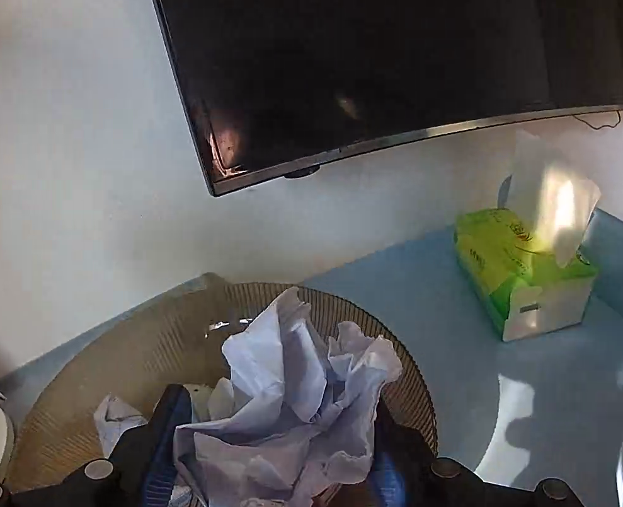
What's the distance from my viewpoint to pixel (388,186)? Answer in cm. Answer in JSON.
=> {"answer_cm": 41.4}
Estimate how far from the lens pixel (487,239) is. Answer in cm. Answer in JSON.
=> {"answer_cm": 33.8}
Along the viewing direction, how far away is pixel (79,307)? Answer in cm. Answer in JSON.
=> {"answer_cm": 33.4}
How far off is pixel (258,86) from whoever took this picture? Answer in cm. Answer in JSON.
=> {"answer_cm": 22.3}
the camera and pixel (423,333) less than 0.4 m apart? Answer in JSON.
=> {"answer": true}
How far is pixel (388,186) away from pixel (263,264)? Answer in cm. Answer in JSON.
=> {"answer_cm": 15.8}
